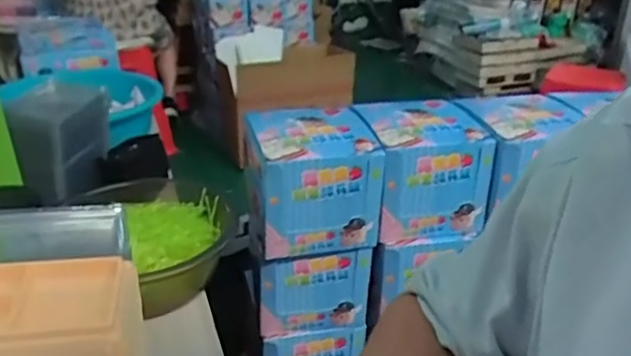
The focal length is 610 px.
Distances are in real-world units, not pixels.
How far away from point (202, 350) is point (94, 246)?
149mm

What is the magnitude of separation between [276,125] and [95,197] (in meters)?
0.242

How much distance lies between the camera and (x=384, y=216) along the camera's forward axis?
0.772m

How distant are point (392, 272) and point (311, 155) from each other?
194 mm

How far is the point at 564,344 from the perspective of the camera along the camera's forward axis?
0.888 feet

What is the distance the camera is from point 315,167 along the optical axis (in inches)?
27.94

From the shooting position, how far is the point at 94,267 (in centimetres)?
40.6

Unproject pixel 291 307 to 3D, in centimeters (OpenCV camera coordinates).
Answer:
(-3.2, 17.1, 79.8)

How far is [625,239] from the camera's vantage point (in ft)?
0.826

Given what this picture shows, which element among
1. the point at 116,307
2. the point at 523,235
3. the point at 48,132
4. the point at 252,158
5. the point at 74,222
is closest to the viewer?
the point at 523,235

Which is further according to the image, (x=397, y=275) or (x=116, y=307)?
(x=397, y=275)

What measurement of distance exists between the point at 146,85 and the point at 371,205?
0.606 m

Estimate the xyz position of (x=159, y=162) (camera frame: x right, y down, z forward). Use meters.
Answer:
(-0.236, -0.023, 0.917)

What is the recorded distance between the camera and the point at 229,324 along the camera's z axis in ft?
3.442

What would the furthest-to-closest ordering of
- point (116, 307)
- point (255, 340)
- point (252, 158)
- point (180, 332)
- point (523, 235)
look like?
point (255, 340)
point (252, 158)
point (180, 332)
point (116, 307)
point (523, 235)

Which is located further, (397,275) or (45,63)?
(45,63)

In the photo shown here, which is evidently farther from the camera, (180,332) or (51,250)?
(180,332)

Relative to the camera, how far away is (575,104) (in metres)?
0.905

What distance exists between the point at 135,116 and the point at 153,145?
0.113m

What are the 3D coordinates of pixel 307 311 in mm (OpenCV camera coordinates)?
(-10, 177, 805)

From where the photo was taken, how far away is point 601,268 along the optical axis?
0.847 feet

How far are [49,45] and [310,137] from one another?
67.3 cm

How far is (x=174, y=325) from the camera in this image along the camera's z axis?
25.00 inches
